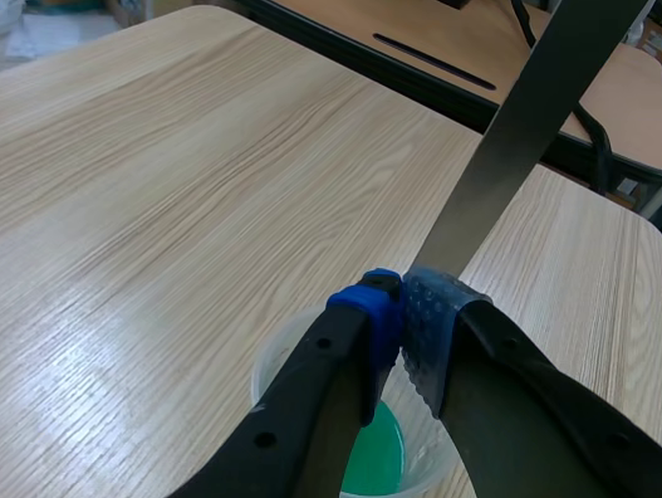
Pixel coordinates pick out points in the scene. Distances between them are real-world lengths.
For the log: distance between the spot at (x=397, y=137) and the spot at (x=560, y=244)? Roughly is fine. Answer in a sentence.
A string stretched from the spot at (x=397, y=137) to the spot at (x=560, y=244) would measure 19 cm.

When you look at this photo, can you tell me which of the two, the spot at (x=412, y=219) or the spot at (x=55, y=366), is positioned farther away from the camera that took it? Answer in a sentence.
Comparing the spot at (x=412, y=219) with the spot at (x=55, y=366), the object at greater depth is the spot at (x=412, y=219).

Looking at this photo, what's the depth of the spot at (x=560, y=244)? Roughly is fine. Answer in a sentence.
The spot at (x=560, y=244) is at a depth of 44 cm.

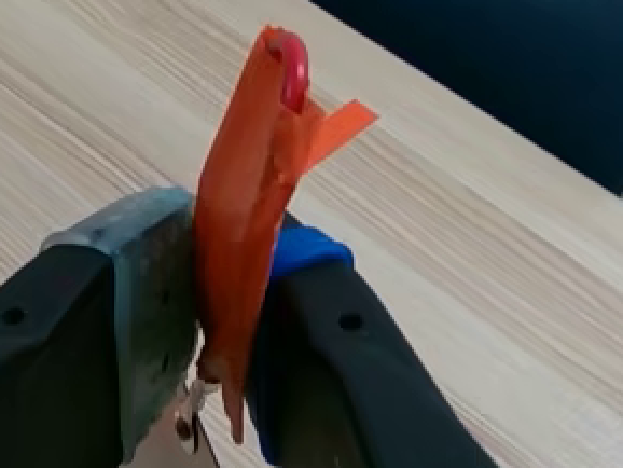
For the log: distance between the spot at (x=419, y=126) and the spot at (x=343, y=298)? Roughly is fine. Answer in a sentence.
A string stretched from the spot at (x=419, y=126) to the spot at (x=343, y=298) would measure 42 cm.

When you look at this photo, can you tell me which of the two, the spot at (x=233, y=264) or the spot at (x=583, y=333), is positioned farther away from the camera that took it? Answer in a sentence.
Comparing the spot at (x=233, y=264) with the spot at (x=583, y=333), the object at greater depth is the spot at (x=583, y=333).

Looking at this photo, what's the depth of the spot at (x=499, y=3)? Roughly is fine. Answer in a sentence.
The spot at (x=499, y=3) is at a depth of 56 cm.

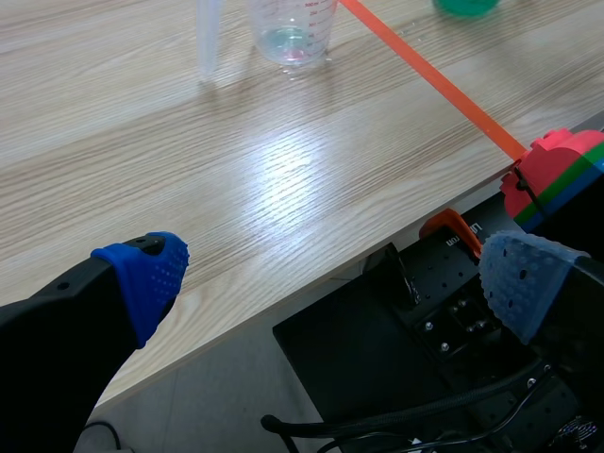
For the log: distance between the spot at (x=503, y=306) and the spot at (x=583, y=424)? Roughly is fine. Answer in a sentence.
A string stretched from the spot at (x=503, y=306) to the spot at (x=583, y=424) would measure 44 cm.

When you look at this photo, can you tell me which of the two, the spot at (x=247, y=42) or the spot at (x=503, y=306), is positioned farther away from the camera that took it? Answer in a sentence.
Comparing the spot at (x=247, y=42) with the spot at (x=503, y=306), the object at greater depth is the spot at (x=247, y=42).

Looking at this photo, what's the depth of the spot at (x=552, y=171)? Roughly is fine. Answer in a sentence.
The spot at (x=552, y=171) is at a depth of 28 cm.

